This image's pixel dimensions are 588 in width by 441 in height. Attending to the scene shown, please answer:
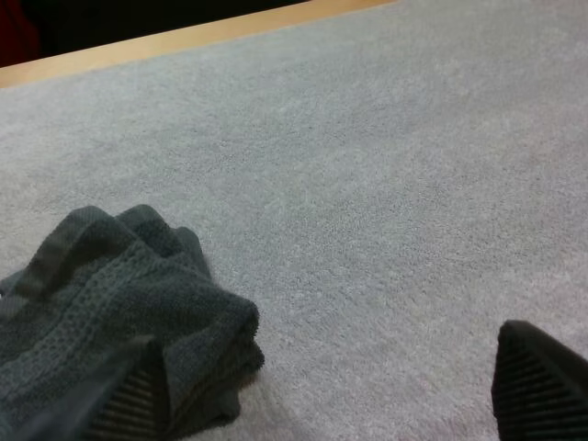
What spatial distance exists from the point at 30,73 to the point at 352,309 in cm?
48.8

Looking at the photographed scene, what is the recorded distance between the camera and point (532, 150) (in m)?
0.479

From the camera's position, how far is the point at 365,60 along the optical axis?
60.1 cm

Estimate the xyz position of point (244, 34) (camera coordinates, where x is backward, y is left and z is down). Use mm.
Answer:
(-664, 74, -231)

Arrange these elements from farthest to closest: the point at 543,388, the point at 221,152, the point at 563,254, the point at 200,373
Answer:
the point at 221,152
the point at 563,254
the point at 200,373
the point at 543,388

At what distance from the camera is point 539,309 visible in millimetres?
368

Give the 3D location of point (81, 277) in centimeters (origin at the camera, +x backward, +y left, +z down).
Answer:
(-35.5, 14.3, 3.0)

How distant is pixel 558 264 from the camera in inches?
15.49

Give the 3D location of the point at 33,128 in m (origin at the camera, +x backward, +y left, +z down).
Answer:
(-0.563, 0.273, -0.102)

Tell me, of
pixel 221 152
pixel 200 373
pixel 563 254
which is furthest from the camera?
pixel 221 152

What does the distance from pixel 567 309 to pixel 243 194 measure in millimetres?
259

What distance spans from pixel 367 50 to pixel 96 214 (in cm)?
37.2

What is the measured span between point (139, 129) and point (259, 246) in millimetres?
207

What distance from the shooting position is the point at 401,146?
496 millimetres

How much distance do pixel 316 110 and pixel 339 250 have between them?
18.2 cm

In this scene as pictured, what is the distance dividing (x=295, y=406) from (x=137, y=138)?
0.319 meters

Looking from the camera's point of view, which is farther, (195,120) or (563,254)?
(195,120)

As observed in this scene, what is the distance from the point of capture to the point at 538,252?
15.83 inches

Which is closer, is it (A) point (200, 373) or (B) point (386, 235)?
(A) point (200, 373)

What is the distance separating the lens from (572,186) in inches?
17.54

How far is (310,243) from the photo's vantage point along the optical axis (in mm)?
426

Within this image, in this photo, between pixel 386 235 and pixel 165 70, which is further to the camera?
pixel 165 70

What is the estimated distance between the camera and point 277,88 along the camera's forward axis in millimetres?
578
